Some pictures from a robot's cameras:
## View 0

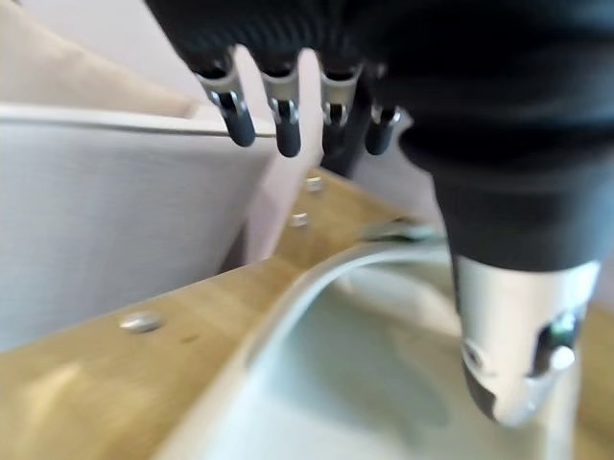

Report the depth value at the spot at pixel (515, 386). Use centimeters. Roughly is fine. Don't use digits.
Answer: nine centimetres
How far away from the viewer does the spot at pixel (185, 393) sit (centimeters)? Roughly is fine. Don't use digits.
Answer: fourteen centimetres
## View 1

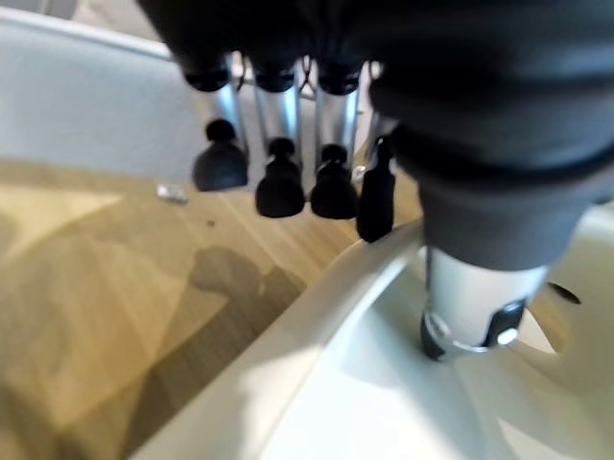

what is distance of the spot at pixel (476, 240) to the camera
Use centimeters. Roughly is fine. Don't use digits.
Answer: seven centimetres
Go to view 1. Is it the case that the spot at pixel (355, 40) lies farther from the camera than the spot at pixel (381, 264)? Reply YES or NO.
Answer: NO
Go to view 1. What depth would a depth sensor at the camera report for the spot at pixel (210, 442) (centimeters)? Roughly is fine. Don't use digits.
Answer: seven centimetres
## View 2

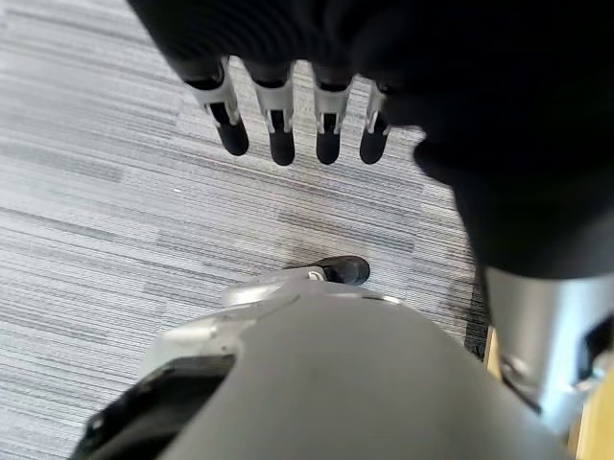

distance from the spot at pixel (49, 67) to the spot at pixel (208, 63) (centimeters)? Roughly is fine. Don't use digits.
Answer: seventy-seven centimetres
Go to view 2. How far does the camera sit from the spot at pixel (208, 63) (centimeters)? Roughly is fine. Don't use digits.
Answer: ten centimetres
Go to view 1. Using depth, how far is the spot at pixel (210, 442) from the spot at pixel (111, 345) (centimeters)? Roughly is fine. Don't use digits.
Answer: fifteen centimetres
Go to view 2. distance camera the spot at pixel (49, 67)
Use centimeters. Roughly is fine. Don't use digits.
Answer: sixty centimetres
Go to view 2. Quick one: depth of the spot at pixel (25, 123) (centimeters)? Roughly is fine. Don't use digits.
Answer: fifty-nine centimetres
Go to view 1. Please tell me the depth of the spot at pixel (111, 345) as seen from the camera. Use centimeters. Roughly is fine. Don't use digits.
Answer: eighteen centimetres
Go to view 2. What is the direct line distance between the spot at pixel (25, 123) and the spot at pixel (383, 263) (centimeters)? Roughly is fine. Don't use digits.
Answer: seventy-six centimetres
